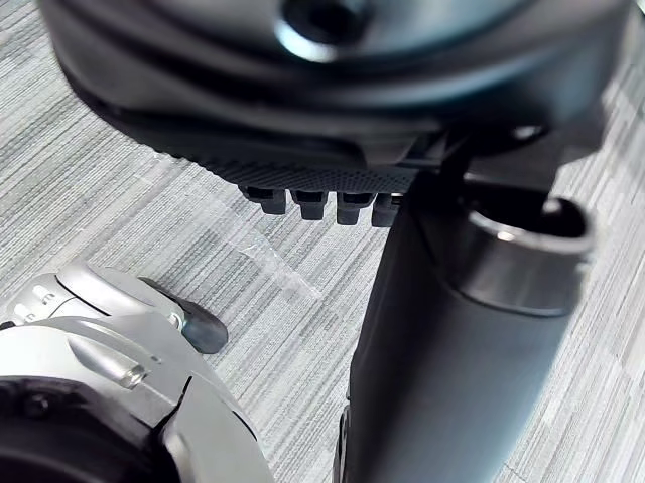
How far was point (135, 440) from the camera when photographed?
12.1 centimetres

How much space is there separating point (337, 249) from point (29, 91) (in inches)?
22.36

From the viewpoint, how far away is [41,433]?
0.11m

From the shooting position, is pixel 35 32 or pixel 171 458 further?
pixel 35 32

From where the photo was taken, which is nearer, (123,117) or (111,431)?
(123,117)

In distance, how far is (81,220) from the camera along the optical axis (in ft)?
1.56

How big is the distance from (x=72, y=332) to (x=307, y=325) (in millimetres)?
437

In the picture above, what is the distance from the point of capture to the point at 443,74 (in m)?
0.04

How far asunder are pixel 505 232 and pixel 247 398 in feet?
1.96

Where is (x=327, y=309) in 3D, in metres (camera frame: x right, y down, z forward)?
(-0.016, 0.104, 0.600)

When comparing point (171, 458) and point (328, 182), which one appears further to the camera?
point (171, 458)

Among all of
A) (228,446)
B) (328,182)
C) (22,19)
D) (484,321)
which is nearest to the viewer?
(484,321)

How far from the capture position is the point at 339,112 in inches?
1.79

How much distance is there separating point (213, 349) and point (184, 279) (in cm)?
13.1

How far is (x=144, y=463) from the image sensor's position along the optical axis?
116 millimetres

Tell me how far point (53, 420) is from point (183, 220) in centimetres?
45.6

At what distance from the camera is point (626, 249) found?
3.124ft

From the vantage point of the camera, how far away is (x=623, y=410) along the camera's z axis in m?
0.90

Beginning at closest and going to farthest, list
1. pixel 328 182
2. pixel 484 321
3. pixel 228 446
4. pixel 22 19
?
pixel 484 321, pixel 328 182, pixel 228 446, pixel 22 19

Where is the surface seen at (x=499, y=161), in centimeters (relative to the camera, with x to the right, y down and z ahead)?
(2.6, -1.5, 4.8)

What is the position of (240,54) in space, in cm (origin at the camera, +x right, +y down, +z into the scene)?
(-1.3, -2.8, 4.1)

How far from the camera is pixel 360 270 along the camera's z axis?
2.050 feet

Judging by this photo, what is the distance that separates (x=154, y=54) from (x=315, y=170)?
31mm
